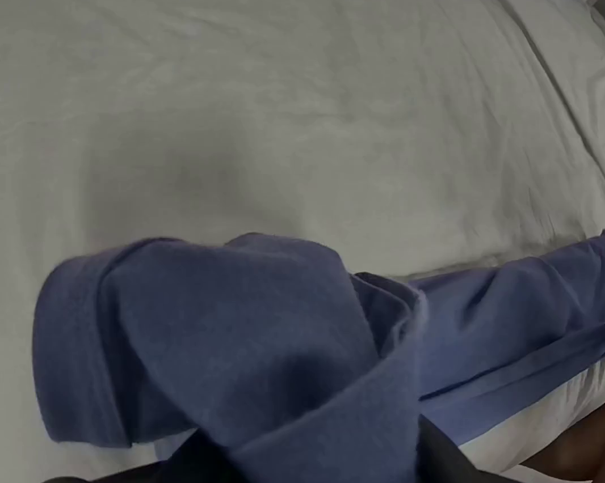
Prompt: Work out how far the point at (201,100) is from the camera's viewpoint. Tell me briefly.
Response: Roughly 0.234 m.

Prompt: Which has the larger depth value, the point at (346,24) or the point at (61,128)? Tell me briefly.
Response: The point at (346,24), I'd say.

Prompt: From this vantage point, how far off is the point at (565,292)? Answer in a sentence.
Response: The depth is 0.213 m.

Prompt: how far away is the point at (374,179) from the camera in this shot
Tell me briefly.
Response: Depth: 0.240 m.

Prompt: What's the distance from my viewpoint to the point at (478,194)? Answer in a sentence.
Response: Its depth is about 0.257 m.

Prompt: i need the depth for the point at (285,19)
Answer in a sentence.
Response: The depth is 0.278 m.

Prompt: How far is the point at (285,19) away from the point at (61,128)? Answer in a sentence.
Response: It comes to 0.233 m.

